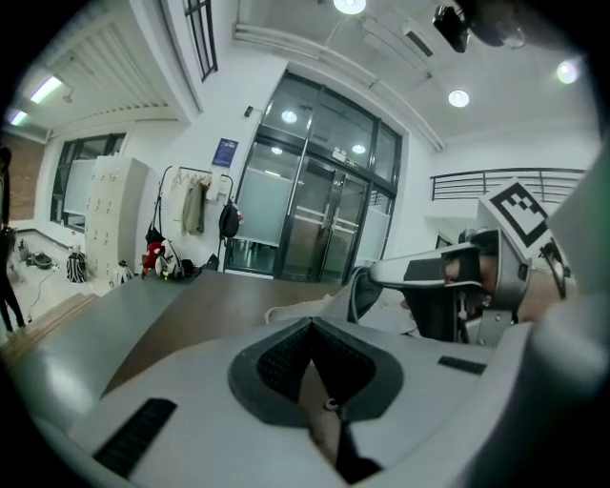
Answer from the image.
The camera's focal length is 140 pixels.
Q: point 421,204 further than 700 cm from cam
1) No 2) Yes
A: 1
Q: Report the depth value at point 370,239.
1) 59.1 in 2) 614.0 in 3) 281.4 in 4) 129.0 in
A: 4
